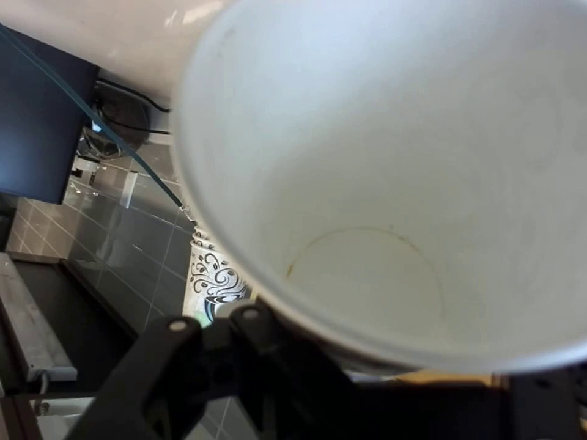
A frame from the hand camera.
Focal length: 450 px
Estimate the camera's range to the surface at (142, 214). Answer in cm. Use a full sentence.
The camera is separated from the surface at (142, 214) by 153.3 centimetres.
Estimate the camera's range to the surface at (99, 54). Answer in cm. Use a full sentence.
The camera is separated from the surface at (99, 54) by 97.3 centimetres.
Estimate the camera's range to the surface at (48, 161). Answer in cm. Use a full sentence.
The camera is separated from the surface at (48, 161) by 108.2 centimetres.
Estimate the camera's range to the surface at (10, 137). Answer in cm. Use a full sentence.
The camera is separated from the surface at (10, 137) by 102.6 centimetres.
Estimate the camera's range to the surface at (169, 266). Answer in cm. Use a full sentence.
The camera is separated from the surface at (169, 266) by 139.2 centimetres.
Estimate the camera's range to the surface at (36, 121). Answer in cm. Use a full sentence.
The camera is separated from the surface at (36, 121) by 105.6 centimetres.
